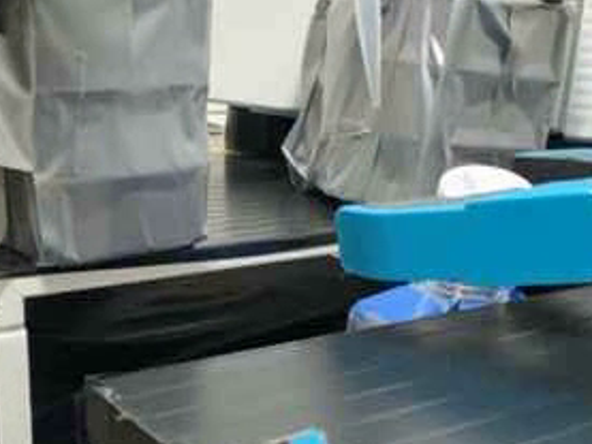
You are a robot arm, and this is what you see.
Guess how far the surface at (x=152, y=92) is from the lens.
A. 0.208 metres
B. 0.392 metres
B
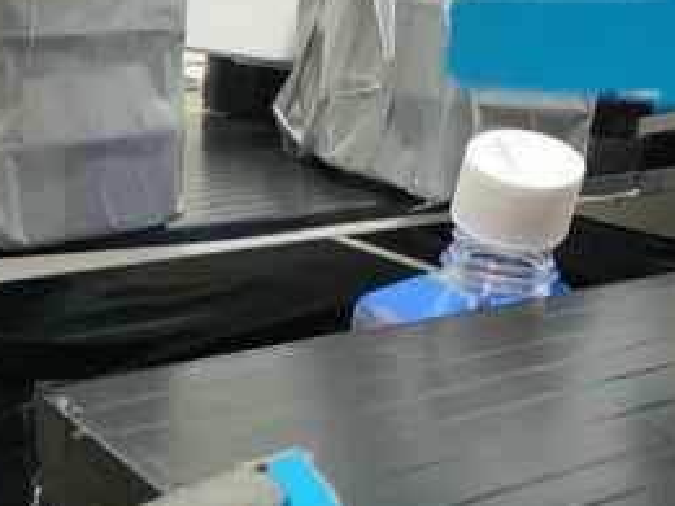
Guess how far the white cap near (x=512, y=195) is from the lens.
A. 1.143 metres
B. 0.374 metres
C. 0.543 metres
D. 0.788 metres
B
